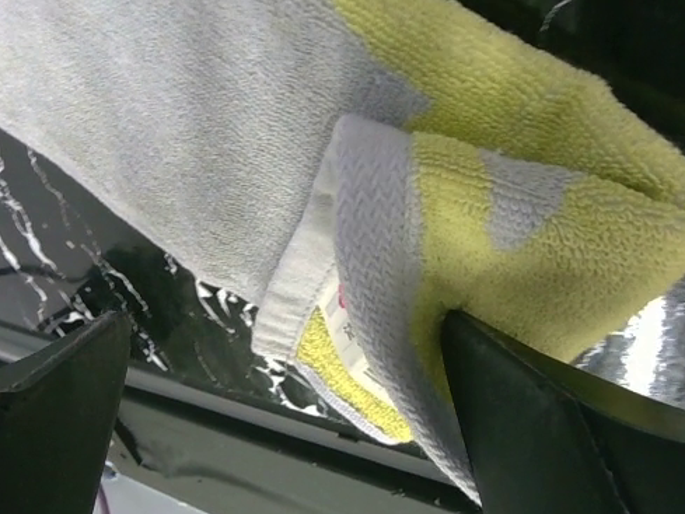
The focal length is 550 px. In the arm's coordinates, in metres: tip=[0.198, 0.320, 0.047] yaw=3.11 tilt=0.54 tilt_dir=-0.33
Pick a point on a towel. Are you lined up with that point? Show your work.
Towel: at (184, 56)
Spot straight below the gripper: (313, 286)
Error right in the picture ≈ -0.044 m
Error up in the picture ≈ 0.057 m
Picture right, in the arm's axes = (cos(yaw), sin(yaw)) = (cos(3.11), sin(3.11)) = (-1.000, 0.032)
Picture up, in the arm's axes = (-sin(yaw), cos(yaw)) = (-0.032, -1.000)
Move = error right * picture right + error up * picture up = -0.044 * (-1.000, 0.032) + 0.057 * (-0.032, -1.000) = (0.042, -0.058) m
New position = tip + move = (0.198, 0.320) + (0.042, -0.058) = (0.240, 0.262) m
Distance to move = sqrt(0.042^2 + (-0.058)^2) = 0.072 m
Lined up (within 0.02 m)? 0.072 >= 0.02, so no
